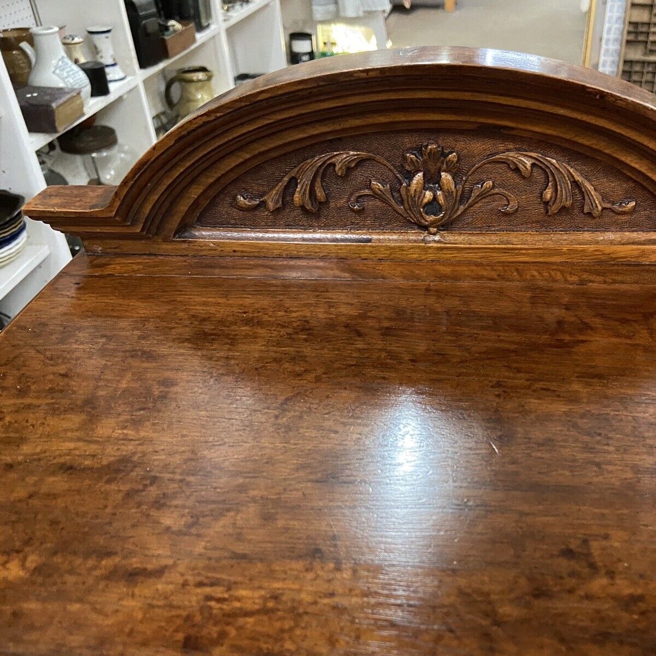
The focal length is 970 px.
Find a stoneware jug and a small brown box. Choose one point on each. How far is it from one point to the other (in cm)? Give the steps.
Stoneware jug: at (53, 63), depth ≈ 259.6 cm
Small brown box: at (49, 107), depth ≈ 249.4 cm
Gap in the image plane ≈ 14.5 cm
Depth gap = 259.6 − 249.4 = 10.2 cm
Total distance = √(gap in the image plane² + depth gap²) = √(14.5² + 10.2²) = 17.7 cm
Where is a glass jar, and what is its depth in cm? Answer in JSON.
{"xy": [99, 153], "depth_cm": 298.2}
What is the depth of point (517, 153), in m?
1.696
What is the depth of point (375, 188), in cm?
173.4
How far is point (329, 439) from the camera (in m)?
1.486
